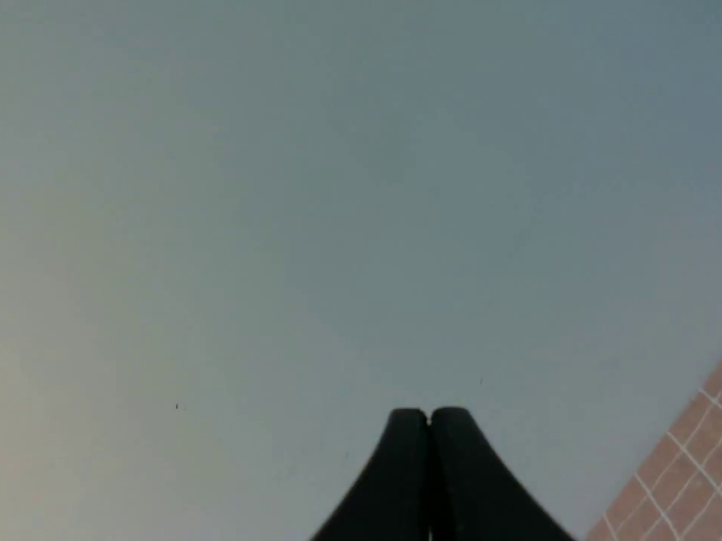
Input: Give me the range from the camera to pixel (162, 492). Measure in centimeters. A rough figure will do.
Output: About 60cm from the camera.
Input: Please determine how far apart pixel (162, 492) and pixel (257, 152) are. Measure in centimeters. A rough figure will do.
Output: They're about 31cm apart.
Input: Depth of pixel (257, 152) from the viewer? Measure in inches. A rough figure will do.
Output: About 20in from the camera.
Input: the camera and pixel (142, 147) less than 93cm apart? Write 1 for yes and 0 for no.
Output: 1
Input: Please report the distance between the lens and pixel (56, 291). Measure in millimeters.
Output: About 557mm from the camera.
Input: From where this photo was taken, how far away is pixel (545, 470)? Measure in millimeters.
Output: About 610mm from the camera.
